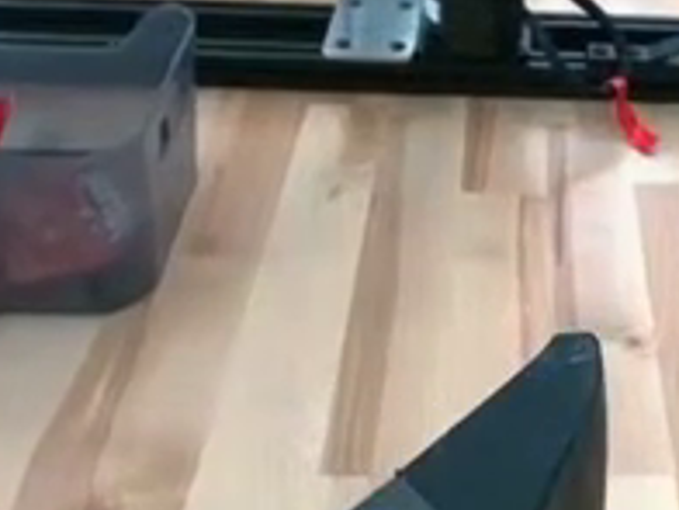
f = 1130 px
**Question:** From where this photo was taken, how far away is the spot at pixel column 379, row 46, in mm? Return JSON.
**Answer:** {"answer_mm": 637}

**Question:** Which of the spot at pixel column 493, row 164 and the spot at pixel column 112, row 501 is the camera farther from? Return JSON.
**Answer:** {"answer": "spot at pixel column 493, row 164"}

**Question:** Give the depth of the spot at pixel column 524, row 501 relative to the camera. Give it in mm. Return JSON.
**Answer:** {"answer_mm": 71}

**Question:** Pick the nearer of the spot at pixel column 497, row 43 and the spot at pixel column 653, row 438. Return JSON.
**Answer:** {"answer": "spot at pixel column 653, row 438"}

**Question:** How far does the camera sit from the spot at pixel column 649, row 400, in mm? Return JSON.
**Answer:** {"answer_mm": 440}

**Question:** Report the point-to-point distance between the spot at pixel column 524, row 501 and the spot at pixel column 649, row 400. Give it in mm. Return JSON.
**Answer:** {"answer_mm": 388}

